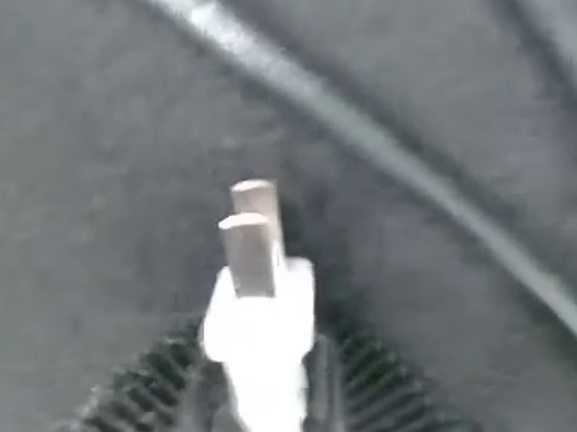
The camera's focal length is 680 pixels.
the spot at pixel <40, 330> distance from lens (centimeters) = 12
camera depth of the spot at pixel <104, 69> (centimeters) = 9
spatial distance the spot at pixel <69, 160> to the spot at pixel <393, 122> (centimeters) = 5
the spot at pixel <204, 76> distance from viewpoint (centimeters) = 9
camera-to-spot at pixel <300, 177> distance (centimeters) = 10
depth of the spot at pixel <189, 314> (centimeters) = 11
